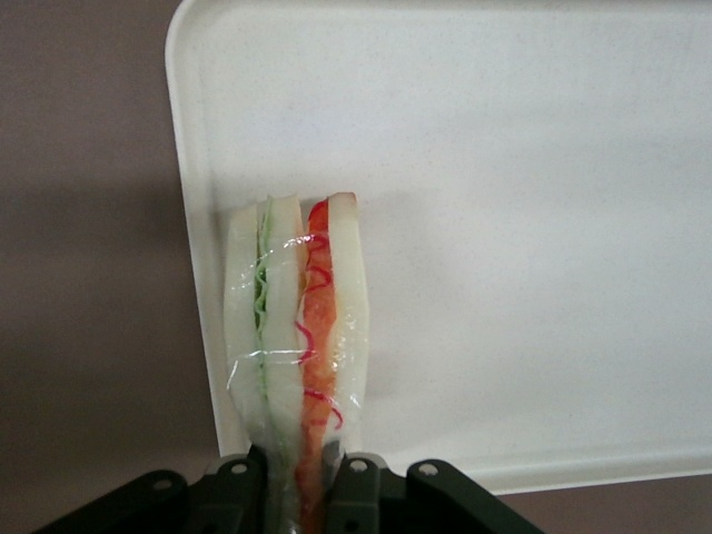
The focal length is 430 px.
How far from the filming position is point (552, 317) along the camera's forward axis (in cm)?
24.2

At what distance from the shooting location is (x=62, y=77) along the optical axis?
18.5 centimetres

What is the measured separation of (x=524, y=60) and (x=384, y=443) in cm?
21.6

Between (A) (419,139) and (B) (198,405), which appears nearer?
(A) (419,139)

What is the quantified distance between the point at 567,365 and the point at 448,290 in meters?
0.090

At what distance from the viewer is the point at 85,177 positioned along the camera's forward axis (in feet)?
0.649

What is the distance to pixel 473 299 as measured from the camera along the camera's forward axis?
0.233 meters

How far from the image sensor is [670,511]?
0.294 metres

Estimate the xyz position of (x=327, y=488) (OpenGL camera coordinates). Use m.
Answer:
(-0.009, -0.059, -0.118)

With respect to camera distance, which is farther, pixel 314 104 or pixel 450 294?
pixel 450 294

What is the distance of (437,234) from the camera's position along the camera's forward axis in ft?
0.724

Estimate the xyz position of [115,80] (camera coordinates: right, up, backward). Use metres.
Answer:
(-0.107, 0.084, -0.187)

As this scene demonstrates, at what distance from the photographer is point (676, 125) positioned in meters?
0.217

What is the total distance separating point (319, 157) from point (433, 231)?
68 millimetres

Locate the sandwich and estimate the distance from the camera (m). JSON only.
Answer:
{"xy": [295, 335], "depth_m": 0.126}

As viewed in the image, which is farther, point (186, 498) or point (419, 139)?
point (419, 139)

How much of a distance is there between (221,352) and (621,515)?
286 millimetres

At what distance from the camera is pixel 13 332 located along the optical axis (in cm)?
21.5
